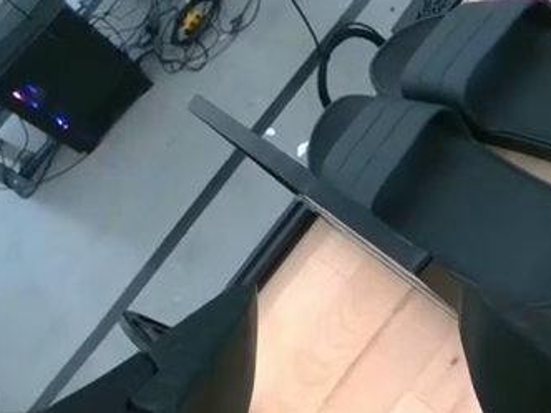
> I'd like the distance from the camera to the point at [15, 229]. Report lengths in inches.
around 104.1 inches
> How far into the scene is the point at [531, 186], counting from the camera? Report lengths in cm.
around 30.9 centimetres
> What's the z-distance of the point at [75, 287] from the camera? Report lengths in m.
around 2.177 metres
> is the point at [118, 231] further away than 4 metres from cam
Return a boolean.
false
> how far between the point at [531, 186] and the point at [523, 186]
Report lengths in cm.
around 0.5 centimetres
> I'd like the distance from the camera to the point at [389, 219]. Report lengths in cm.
around 35.0 centimetres
